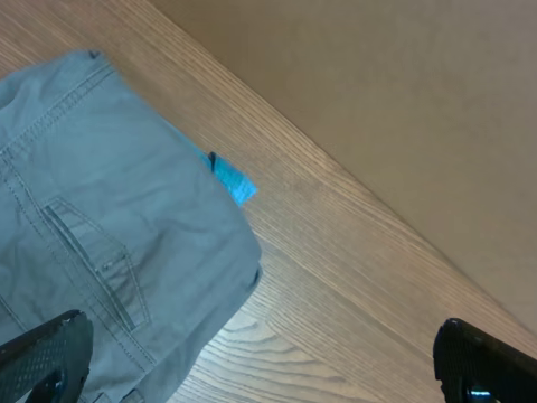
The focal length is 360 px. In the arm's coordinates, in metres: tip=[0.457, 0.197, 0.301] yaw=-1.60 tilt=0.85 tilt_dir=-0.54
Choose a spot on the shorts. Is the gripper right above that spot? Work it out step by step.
Shorts: at (64, 224)
Spot straight below the gripper: (122, 307)
Gap right in the picture ≈ -0.051 m
Gap up in the picture ≈ 0.064 m
Picture right, in the arm's axes = (cos(yaw), sin(yaw)) = (cos(-1.60), sin(-1.60)) = (-0.029, -1.000)
Picture up, in the arm's axes = (-sin(yaw), cos(yaw)) = (1.000, -0.029)
Move = gap right × picture right + gap up × picture up = -0.051 × (-0.029, -1.000) + 0.064 × (1.000, -0.029) = (0.065, 0.049) m
Target = tip + move = (0.457, 0.197) + (0.065, 0.049) = (0.522, 0.246) m
Distance to move = √(0.065² + 0.049²) = 0.081 m
Lined up (within 0.02 m)? 0.081 ≥ 0.02, so no
